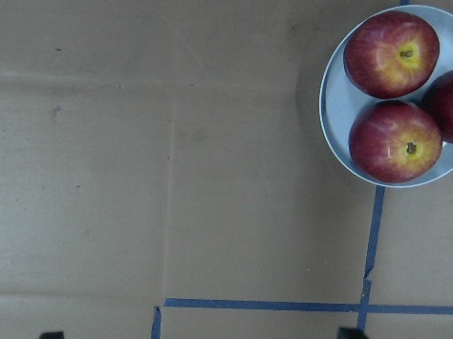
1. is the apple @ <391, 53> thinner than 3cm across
no
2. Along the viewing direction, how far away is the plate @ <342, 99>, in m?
about 0.459m
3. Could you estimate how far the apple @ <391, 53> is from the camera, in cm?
about 39.0cm
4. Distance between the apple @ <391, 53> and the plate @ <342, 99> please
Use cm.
about 7.6cm
